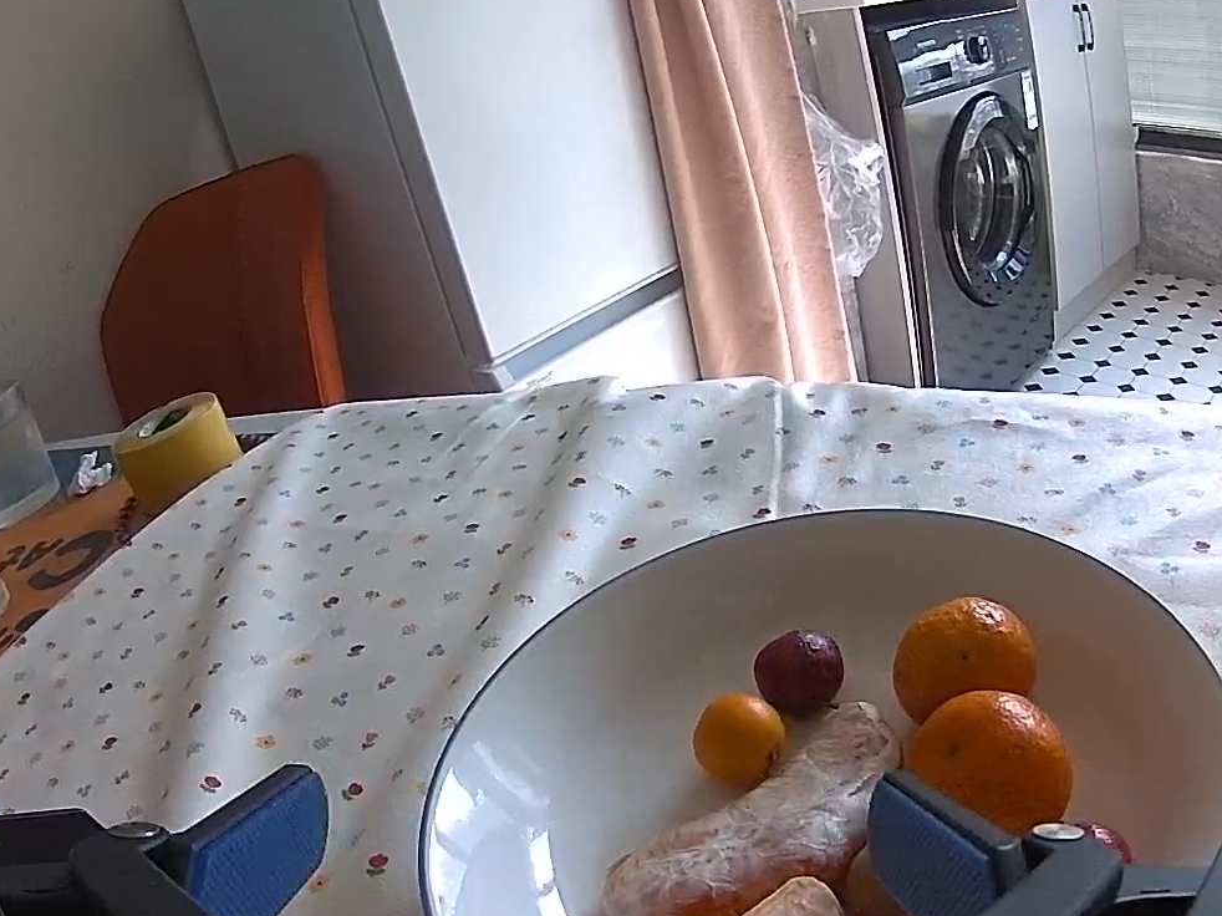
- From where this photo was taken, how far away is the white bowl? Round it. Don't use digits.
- Ten inches.
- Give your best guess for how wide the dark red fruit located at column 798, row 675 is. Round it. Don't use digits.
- One inch.
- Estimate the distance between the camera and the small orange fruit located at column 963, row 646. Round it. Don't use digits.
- Nine inches.
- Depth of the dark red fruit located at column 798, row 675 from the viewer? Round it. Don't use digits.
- Ten inches.
